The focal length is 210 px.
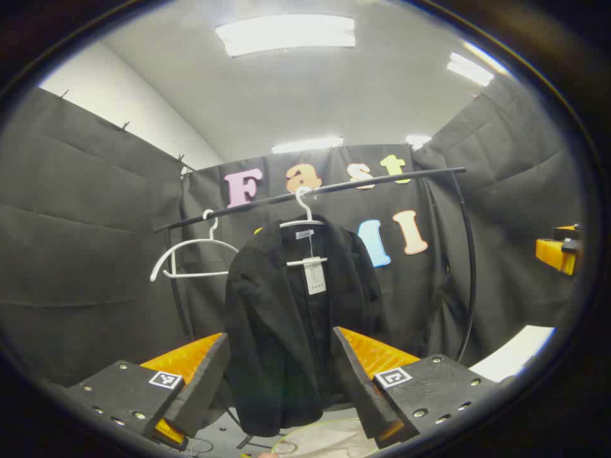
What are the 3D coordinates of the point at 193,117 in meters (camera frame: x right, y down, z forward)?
(-1.293, -1.579, 1.849)

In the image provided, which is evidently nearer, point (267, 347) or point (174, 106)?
point (267, 347)

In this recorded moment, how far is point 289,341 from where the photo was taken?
1.012 feet

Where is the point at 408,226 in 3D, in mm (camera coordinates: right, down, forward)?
(602, -21, 1071)

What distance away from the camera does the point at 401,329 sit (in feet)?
2.92

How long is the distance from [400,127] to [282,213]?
2347mm

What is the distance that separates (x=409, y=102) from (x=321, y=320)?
2.70 m

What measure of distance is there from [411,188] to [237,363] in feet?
4.29

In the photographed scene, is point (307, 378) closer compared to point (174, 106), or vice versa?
point (307, 378)

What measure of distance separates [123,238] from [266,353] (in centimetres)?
100.1

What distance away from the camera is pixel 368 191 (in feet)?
3.89

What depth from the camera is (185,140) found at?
5.775 ft

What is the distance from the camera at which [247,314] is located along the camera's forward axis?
12.41 inches

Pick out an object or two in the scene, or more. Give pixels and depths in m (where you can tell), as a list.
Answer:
- black rail (317, 191): 0.504 m
- white hanger (309, 221)
- black jacket (279, 318): 0.325 m

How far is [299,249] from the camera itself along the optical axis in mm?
465

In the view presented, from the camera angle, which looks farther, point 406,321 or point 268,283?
point 406,321

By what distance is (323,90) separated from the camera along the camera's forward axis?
5.990ft

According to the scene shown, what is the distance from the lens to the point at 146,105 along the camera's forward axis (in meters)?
1.10
